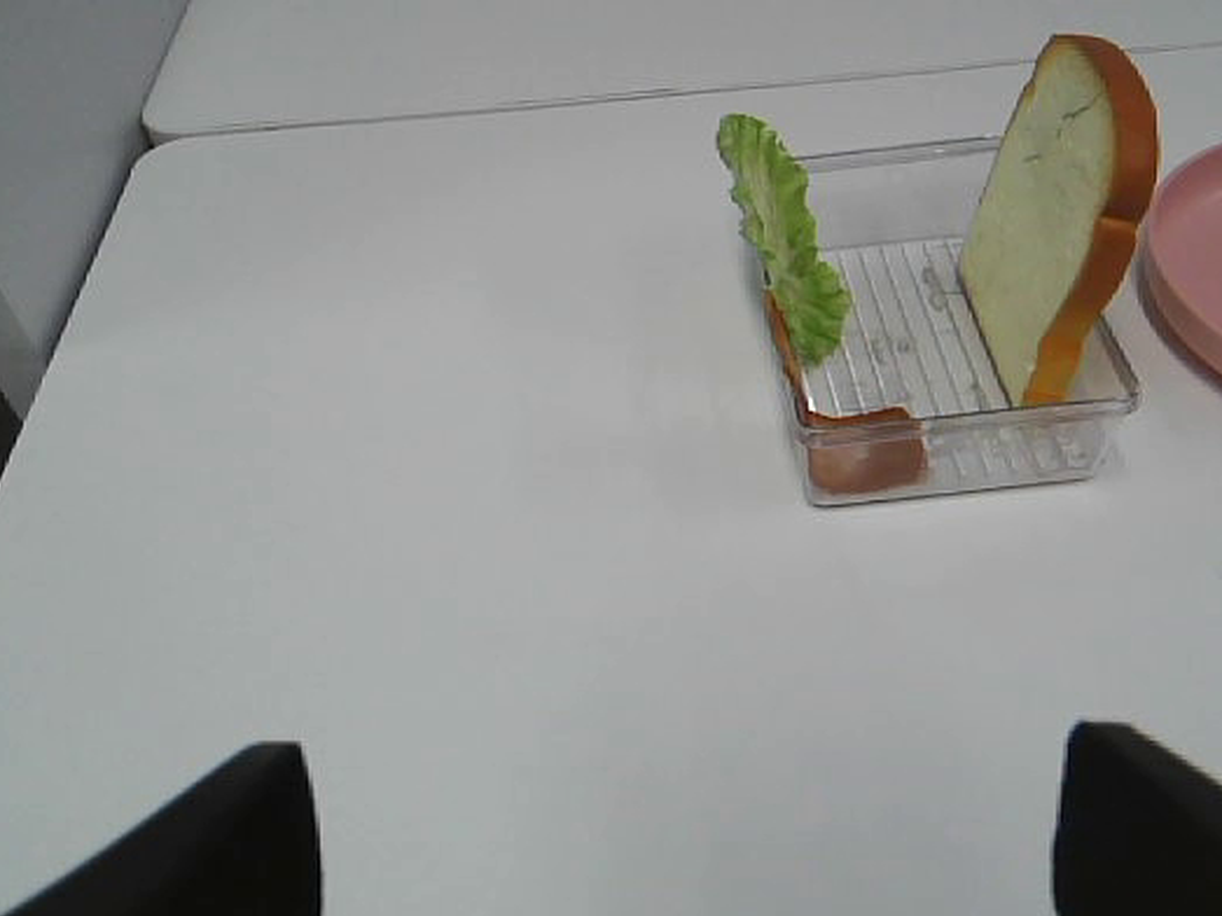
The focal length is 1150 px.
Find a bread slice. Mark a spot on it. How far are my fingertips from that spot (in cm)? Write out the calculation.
Where the fingertips would meet: pixel (677, 812), depth ≈ 12.1 cm
Bread slice: pixel (1068, 188), depth ≈ 45.1 cm
Forward = object depth - fingertip depth = 45.1 - 12.1 = 33.0 cm
Right of the fingertips ≈ 15.2 cm
Down from the fingertips ≈ -15.7 cm
Distance = sqrt(forward^2 + right^2 + down^2) = sqrt(33.0^2 + 15.2^2 + (-15.7)^2) = 39.6 cm
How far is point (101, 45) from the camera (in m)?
0.67
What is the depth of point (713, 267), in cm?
58.7
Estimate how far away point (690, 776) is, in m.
0.40
